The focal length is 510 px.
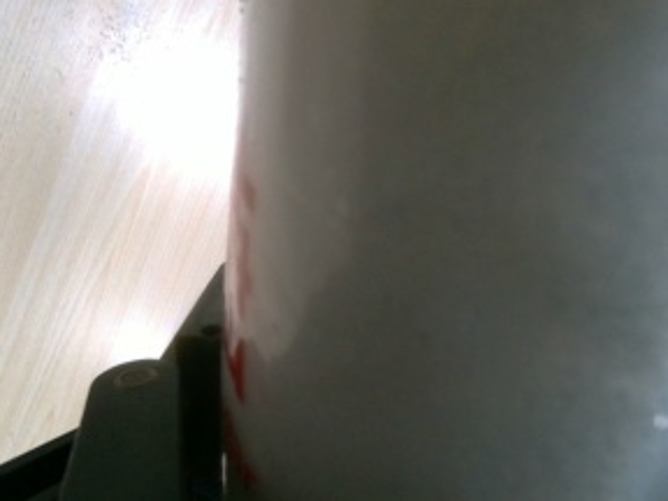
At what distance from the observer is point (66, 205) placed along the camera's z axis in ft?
0.751

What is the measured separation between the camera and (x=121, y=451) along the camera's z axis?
0.202ft

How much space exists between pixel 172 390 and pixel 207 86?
263mm

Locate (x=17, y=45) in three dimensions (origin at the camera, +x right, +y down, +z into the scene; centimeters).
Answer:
(-10.6, -6.9, 16.9)

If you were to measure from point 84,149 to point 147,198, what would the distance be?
60mm

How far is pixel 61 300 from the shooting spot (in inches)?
10.18

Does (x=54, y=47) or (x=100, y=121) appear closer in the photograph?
(x=54, y=47)

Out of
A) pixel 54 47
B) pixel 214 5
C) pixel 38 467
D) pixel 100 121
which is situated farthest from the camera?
pixel 214 5

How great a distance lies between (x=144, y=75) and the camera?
24.3cm

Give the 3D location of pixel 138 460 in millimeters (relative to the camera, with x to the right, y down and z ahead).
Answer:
(-23, 25, 61)

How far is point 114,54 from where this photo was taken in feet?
0.712

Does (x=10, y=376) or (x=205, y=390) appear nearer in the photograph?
(x=205, y=390)

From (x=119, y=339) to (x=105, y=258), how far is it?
56 mm

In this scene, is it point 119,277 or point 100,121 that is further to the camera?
point 119,277

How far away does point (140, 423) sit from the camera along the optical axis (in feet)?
0.218

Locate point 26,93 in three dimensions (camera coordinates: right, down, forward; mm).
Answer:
(-110, -56, 181)

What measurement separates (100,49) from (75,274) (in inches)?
4.51

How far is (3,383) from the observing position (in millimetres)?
244

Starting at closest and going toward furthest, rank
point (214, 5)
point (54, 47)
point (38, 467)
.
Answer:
point (38, 467), point (54, 47), point (214, 5)

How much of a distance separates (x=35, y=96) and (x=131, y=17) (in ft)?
0.187

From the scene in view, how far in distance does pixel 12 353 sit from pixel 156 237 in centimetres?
9.4

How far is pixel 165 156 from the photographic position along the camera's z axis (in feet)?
0.926

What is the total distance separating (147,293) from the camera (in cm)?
30.8
